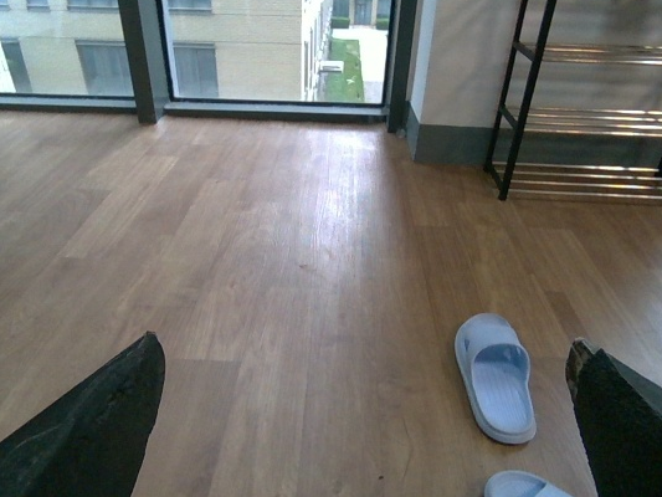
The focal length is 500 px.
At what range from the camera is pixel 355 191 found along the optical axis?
1.286 meters

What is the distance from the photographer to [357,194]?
1.279 metres

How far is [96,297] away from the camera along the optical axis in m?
0.896

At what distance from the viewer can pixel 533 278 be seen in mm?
976

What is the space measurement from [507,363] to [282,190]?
74.5cm

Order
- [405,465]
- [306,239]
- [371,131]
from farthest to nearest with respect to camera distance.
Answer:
1. [371,131]
2. [306,239]
3. [405,465]

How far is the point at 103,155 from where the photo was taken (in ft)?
4.803

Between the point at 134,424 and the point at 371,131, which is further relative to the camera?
the point at 371,131

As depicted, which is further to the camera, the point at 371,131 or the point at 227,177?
the point at 371,131

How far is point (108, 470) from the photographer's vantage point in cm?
7.8

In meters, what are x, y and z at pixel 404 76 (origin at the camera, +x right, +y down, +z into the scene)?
(0.236, -0.556, 1.605)

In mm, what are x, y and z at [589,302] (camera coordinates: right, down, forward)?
(472, 99, 916)

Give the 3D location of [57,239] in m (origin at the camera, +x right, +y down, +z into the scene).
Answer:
(-0.599, -0.020, 1.064)

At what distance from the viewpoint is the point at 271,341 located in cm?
81.3

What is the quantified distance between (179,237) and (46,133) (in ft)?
2.952

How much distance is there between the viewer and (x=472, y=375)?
0.717m

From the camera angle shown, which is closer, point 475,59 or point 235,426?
point 235,426

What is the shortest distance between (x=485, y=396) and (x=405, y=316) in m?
0.217

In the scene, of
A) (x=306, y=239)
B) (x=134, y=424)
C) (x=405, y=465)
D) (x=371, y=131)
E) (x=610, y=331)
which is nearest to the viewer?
(x=134, y=424)

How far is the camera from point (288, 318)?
0.858 m

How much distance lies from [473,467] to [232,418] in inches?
12.78

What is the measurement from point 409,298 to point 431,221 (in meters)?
0.308

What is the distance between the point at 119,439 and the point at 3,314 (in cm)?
94.3
